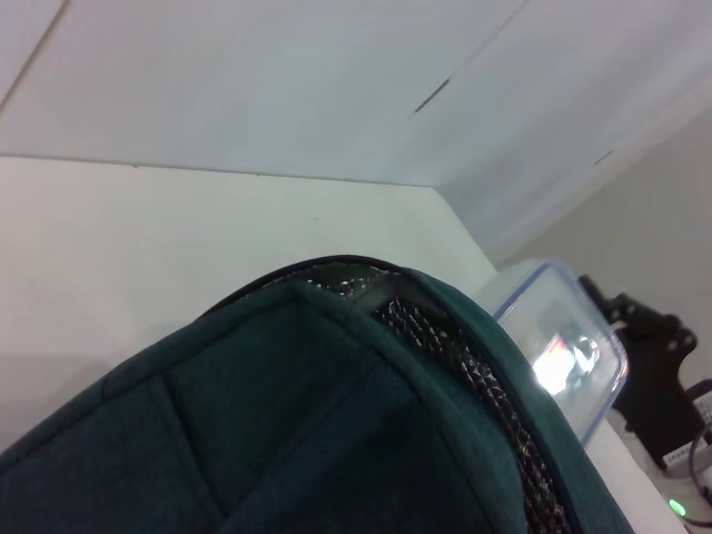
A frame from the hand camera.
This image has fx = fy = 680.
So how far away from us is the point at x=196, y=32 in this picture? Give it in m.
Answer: 0.386m.
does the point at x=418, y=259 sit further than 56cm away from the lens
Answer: Yep.
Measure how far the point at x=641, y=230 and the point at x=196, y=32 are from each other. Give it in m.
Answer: 1.365m.
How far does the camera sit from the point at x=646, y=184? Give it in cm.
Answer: 152.1cm.
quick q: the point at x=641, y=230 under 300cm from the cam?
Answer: Yep.
